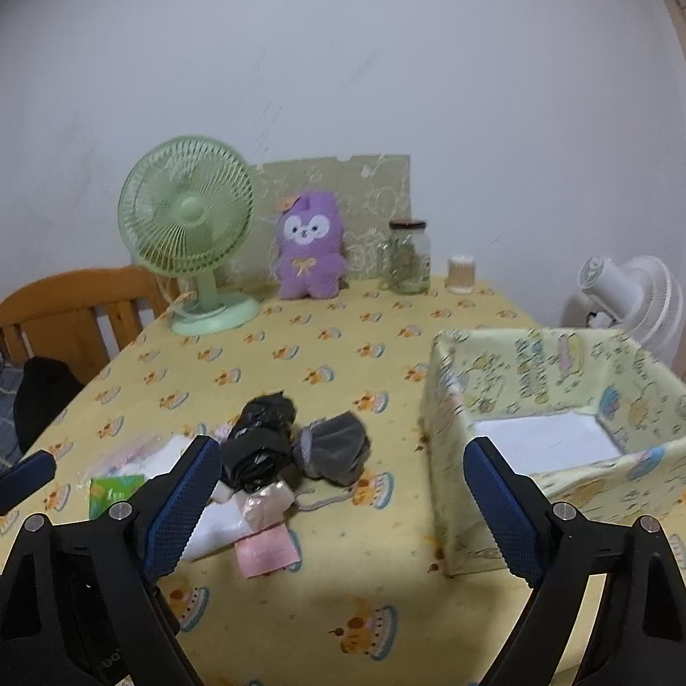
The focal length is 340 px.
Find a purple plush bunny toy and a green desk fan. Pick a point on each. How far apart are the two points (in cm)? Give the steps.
Purple plush bunny toy: at (312, 263), depth ≈ 62.1 cm
Green desk fan: at (187, 196), depth ≈ 40.3 cm
Difference across the image ≈ 16.9 cm
Depth difference = 62.1 - 40.3 = 21.8 cm
Total distance = √(difference across the image² + depth difference²) = √(16.9² + 21.8²) = 27.6 cm
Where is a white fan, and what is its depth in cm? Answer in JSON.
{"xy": [626, 291], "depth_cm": 54.2}
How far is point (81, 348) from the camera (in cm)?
79.4
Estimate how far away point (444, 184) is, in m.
0.648
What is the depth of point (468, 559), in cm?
15.2
